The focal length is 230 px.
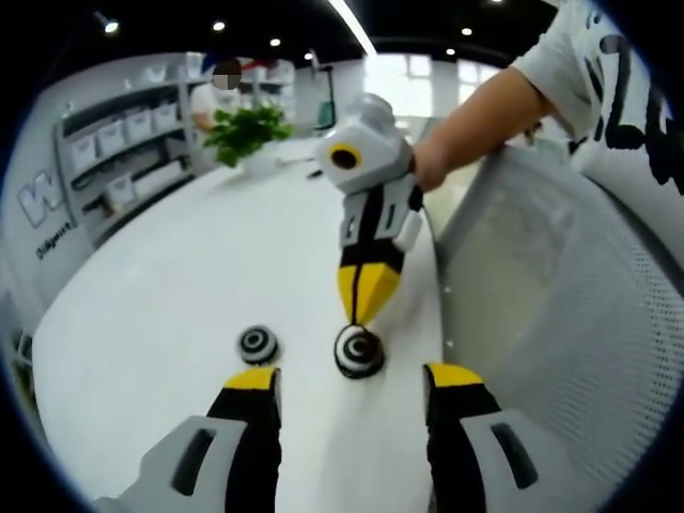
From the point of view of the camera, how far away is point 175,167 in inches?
71.95

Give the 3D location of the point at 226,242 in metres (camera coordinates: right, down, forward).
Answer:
(-0.237, -0.040, 0.396)

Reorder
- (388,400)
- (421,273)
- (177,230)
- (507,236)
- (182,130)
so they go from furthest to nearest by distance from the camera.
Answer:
(182,130), (177,230), (421,273), (507,236), (388,400)

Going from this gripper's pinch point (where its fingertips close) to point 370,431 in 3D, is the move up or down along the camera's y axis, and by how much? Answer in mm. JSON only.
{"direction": "down", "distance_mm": 75}

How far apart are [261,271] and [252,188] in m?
0.48

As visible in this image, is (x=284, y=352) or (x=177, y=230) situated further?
(x=177, y=230)

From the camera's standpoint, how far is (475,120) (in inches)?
7.83

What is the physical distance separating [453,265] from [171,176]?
274.1cm

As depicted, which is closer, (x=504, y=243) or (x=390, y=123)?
(x=390, y=123)

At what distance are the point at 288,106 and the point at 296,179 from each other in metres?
3.92

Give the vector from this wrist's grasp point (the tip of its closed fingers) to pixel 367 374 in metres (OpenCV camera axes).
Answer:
(0.013, 0.039, 0.065)

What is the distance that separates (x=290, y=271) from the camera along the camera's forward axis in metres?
0.31

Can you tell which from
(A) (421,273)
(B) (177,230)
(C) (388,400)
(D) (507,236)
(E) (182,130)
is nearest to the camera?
(C) (388,400)

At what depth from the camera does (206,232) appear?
0.44 m

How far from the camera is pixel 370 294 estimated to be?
164 millimetres

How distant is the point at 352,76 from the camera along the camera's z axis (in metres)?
3.37

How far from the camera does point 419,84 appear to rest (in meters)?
3.24

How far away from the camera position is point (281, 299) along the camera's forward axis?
26.9 centimetres

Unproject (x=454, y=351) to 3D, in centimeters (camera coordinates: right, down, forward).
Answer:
(11.5, 9.5, 21.3)

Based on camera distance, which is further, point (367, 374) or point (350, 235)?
point (350, 235)

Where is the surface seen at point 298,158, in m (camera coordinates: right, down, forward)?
(-0.236, -0.499, 0.992)

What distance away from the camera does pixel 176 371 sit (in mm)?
181

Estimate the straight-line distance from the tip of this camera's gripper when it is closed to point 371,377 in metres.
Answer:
0.08

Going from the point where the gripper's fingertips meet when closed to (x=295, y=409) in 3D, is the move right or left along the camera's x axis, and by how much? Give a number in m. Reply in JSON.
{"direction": "left", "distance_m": 0.048}

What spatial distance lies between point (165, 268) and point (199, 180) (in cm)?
93.8

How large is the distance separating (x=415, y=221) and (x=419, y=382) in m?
0.14

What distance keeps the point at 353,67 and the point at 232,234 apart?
4.74 m
